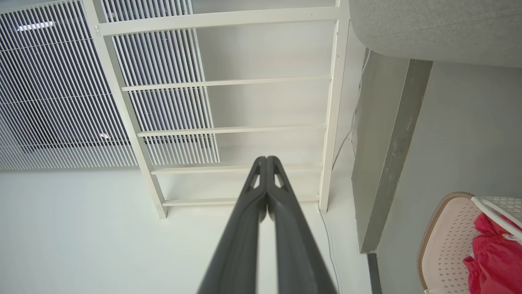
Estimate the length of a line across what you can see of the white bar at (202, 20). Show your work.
True size: about 83.6 cm
Endpoints: (98, 28), (339, 11)
Size in the image = sqrt((339 - 98)^2 + (28 - 11)^2) = 242 px
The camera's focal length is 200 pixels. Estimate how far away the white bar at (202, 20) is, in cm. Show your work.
Distance from the camera = focal length * true size / size in the image = 200 * 83.6 / 242 = 69.1 cm
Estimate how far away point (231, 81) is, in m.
0.75
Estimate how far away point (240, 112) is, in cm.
105.3
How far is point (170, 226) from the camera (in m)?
1.00
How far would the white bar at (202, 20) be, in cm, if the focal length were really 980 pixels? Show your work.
Distance from the camera = focal length * true size / size in the image = 980 * 83.6 / 242 = 338.5 cm
